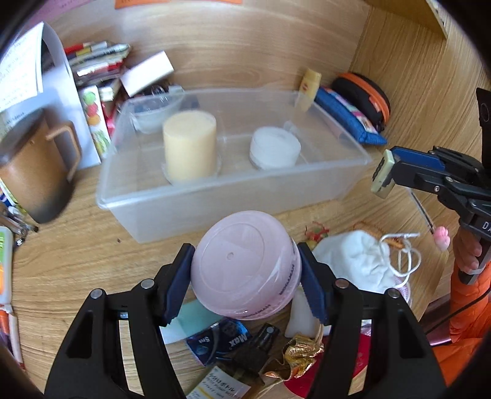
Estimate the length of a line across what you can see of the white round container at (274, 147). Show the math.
True size ~ 6.6 cm
Edge pixels: (249, 148), (301, 148)
Size in pixels = 301 - 249 = 52 px
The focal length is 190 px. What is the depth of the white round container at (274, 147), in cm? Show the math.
Distance from the camera = focal length * true size / size in pixels = 190 * 6.6 / 52 = 24.1 cm
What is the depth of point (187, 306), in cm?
12.2
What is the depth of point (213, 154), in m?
0.20
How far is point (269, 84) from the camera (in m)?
0.35
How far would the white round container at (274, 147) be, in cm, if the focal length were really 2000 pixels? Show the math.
Distance from the camera = focal length * true size / size in pixels = 2000 * 6.6 / 52 = 253.8 cm
